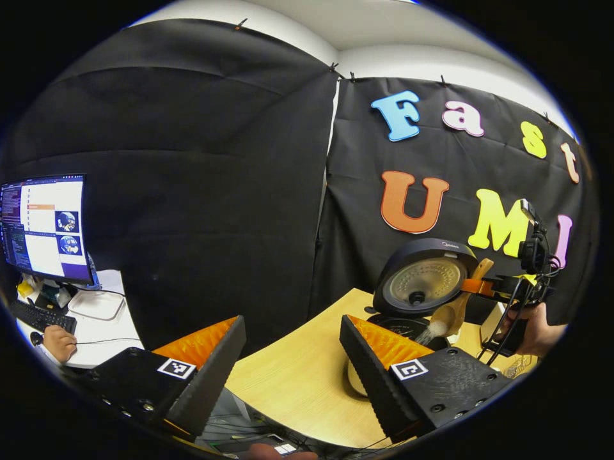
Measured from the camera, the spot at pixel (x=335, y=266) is 107.9 cm away.
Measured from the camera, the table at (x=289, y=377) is 36.1 cm away.
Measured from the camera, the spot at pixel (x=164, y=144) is 47.0 cm away.
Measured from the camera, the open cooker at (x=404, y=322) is 41.6 cm away.
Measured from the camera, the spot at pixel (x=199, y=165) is 58.4 cm away.
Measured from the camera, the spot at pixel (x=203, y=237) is 66.0 cm away.
